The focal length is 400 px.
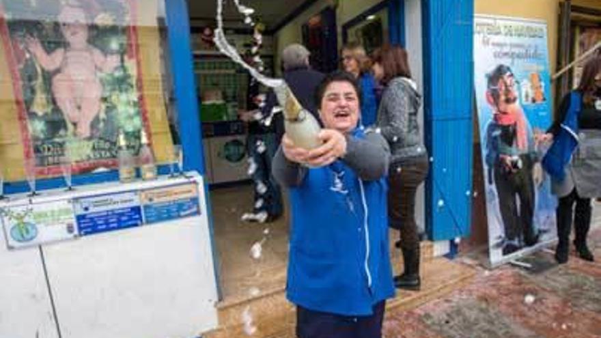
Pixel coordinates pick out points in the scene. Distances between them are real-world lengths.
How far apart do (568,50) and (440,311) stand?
3355 millimetres

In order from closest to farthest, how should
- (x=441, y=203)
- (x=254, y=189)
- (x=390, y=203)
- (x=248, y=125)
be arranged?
(x=390, y=203)
(x=441, y=203)
(x=248, y=125)
(x=254, y=189)

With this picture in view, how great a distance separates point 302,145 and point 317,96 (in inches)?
22.1

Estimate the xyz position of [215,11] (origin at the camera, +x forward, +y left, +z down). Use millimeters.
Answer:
(5148, 1095, -2023)

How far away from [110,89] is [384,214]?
160 centimetres

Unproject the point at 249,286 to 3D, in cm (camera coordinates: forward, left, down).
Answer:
(266, 34, 78)

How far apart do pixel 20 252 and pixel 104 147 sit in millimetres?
638

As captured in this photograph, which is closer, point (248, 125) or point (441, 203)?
point (441, 203)

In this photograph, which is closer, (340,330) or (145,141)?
(340,330)

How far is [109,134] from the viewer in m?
2.17

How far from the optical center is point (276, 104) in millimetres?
2850

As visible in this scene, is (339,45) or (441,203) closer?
(441,203)

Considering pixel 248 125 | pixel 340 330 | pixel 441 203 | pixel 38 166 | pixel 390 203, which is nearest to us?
pixel 340 330

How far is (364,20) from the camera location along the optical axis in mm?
3701

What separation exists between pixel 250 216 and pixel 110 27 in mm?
2593

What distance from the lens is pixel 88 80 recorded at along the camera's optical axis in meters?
2.09

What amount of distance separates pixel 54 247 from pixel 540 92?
13.0ft

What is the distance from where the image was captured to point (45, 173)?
2.03 meters

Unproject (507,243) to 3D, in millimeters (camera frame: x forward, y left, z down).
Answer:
(3389, -1751, 631)

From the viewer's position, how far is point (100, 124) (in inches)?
84.4

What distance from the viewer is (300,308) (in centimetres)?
147

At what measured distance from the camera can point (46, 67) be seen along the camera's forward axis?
79.2 inches

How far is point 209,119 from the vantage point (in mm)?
5492
